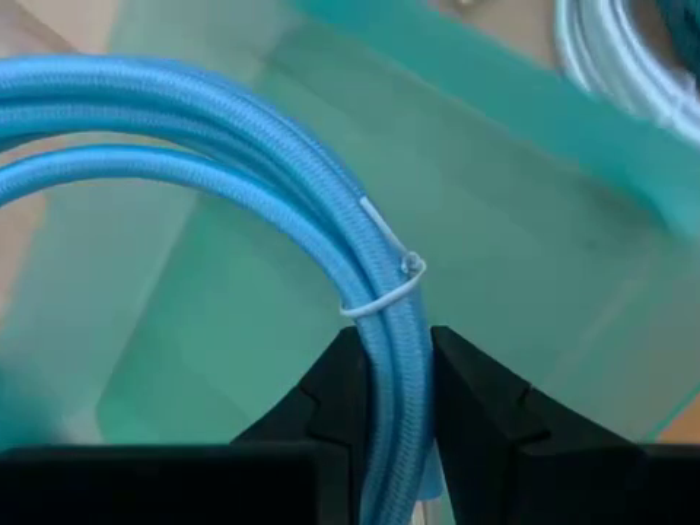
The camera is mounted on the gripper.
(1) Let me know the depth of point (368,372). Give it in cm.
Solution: 8.6 cm.
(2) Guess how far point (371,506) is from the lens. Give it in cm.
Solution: 8.8 cm.
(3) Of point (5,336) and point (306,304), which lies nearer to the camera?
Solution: Point (306,304).
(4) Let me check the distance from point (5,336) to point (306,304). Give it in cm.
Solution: 19.9 cm.
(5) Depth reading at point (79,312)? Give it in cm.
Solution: 25.5 cm.
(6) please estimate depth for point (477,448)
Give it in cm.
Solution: 6.8 cm.
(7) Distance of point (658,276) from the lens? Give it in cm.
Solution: 16.3 cm.
